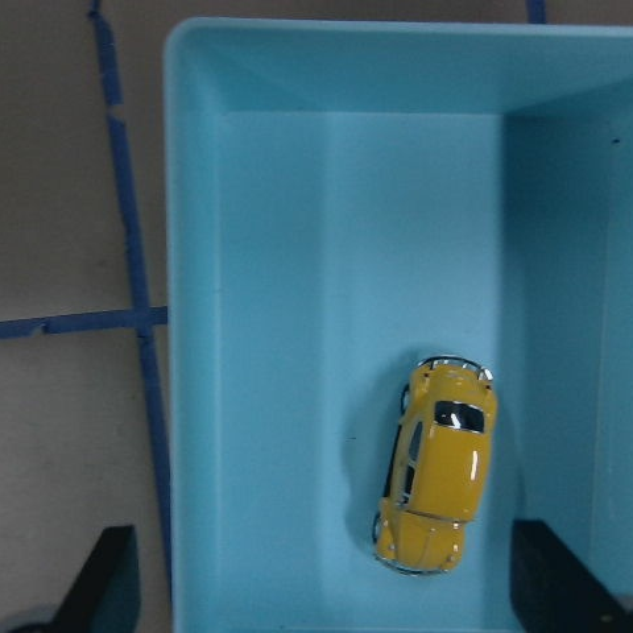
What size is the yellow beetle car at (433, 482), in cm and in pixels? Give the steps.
Real size ≈ 12.1 cm
Edges: (414, 572), (461, 357)
Size in pixels = √((461 - 414)² + (572 - 357)²) = 220 px
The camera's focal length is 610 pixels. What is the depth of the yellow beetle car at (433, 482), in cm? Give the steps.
Distance = focal length · real size / size in pixels = 610 · 12.1 / 220 = 33.5 cm
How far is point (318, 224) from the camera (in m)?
0.343
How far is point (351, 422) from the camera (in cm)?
35.2
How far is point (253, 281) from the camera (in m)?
0.345
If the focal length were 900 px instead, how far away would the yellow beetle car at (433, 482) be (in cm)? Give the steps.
Distance = focal length · real size / size in pixels = 900 · 12.1 / 220 = 49.5 cm
